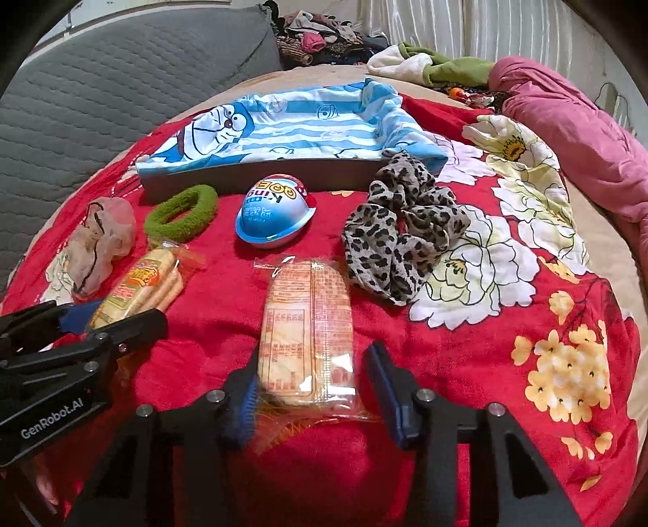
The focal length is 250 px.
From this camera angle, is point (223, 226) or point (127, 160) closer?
point (223, 226)

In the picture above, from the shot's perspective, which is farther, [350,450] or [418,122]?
[418,122]

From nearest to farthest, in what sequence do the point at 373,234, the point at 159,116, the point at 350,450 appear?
the point at 350,450 < the point at 373,234 < the point at 159,116

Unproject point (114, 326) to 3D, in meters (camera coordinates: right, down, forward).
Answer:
(-0.106, 0.022, 0.093)

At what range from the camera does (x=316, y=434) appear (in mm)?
89

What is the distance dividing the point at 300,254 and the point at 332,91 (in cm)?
32.0

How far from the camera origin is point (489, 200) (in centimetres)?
17.5

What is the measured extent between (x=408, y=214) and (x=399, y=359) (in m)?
0.080

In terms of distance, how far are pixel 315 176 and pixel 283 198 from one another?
6.4cm

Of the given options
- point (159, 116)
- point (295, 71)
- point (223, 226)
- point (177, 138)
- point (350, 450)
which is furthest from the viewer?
point (295, 71)

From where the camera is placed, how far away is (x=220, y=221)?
0.643ft

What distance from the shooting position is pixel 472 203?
6.69 inches

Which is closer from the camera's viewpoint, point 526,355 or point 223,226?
point 526,355

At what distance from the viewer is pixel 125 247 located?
168 millimetres

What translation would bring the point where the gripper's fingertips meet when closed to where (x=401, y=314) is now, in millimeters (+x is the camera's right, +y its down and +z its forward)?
(43, -19, 4)

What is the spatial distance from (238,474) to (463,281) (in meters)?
0.157

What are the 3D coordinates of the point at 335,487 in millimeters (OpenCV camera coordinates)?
(5, 81, 74)

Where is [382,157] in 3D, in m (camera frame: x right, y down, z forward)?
(0.050, -0.103, 0.181)

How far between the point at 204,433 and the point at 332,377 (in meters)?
0.051

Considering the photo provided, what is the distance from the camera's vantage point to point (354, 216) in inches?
5.94

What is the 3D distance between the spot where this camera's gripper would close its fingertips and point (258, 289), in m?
0.052

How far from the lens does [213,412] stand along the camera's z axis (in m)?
0.066

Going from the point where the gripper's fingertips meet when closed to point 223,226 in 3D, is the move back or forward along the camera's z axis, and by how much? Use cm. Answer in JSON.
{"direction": "forward", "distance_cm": 6.3}

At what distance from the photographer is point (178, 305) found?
5.43 inches

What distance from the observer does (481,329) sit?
4.43 inches

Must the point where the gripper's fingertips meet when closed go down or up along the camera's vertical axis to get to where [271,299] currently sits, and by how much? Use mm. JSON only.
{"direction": "up", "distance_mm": 29}

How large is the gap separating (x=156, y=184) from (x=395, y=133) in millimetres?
261
